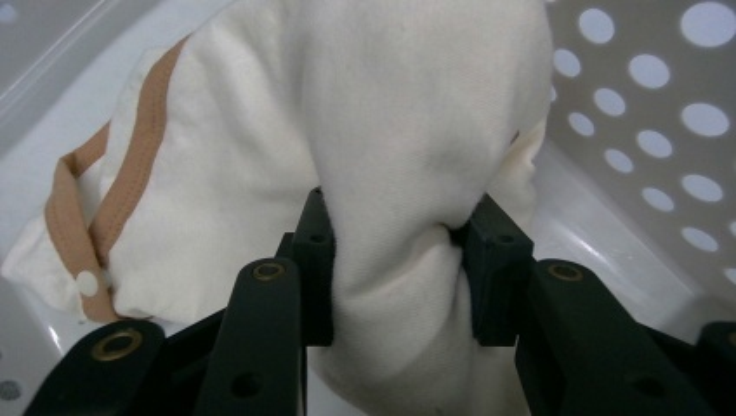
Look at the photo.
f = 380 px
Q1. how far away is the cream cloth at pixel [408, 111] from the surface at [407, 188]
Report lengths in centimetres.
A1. I'd say 1.4 centimetres.

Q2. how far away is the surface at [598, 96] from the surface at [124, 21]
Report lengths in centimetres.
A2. I'd say 18.7 centimetres.

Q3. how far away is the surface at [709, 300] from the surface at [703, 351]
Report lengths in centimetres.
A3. I'd say 7.6 centimetres.

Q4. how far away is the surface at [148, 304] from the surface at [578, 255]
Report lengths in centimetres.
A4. I'd say 15.2 centimetres.

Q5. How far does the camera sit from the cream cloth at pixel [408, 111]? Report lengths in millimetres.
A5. The depth is 71 millimetres.

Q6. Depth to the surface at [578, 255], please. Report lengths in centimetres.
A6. Depth: 12.8 centimetres.

